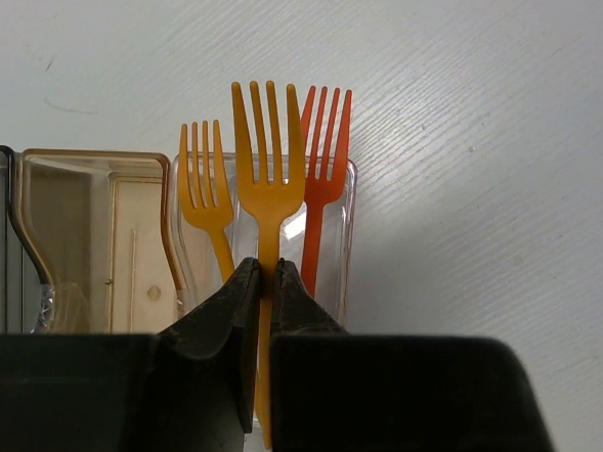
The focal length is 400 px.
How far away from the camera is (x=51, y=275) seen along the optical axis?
211mm

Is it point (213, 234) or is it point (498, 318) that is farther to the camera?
point (498, 318)

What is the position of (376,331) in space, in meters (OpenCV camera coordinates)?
(0.042, 0.059, 0.226)

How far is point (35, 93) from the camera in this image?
0.257m

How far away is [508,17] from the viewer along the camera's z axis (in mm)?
210

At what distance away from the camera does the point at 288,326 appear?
0.084 m

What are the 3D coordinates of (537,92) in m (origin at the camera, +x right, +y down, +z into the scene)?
(0.121, -0.068, 0.209)

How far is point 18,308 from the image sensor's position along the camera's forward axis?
263mm

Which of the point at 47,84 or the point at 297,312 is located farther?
the point at 47,84

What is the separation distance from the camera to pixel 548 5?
0.680 feet

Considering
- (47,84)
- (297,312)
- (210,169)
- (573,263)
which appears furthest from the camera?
(47,84)

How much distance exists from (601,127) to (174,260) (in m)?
0.221

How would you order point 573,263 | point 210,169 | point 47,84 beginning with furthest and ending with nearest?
point 47,84 → point 573,263 → point 210,169

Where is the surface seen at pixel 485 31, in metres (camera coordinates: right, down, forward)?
(0.096, -0.102, 0.212)

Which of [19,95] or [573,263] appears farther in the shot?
[19,95]

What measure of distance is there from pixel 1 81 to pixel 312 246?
0.812 ft

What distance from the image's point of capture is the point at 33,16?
0.255m

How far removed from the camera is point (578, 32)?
205 millimetres

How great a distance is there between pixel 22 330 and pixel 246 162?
0.746ft

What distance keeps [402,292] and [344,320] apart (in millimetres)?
36

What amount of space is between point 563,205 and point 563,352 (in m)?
0.076

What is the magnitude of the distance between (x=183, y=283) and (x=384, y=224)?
0.111m

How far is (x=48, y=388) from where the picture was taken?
0.102 ft
